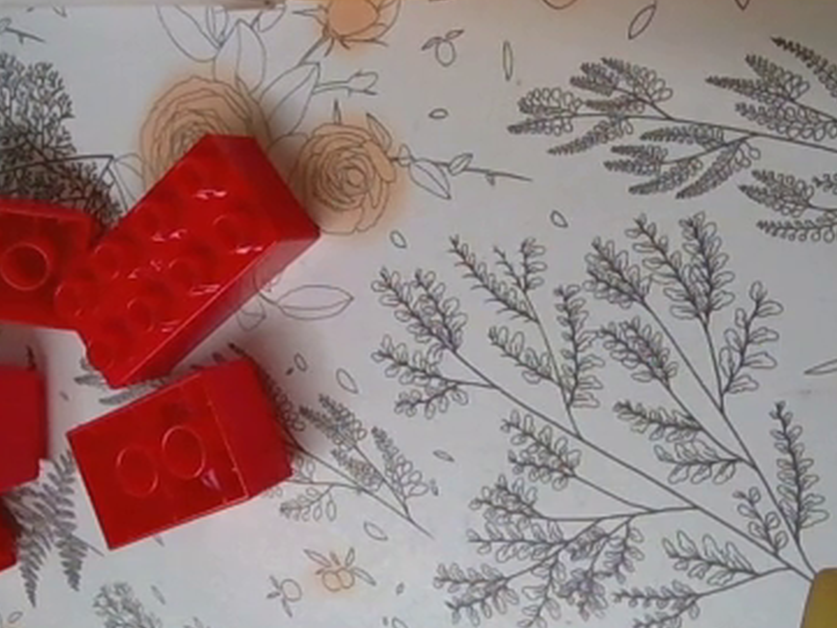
Question: With the least rotation, the arm should get the small red lego at pixel x=191, y=448 off the edge of the image. Should the camera yaw left or right?
Answer: right

Question: Suppose the left side of the image were blacked out. Would the small red lego at pixel x=191, y=448 be hidden?
Answer: yes

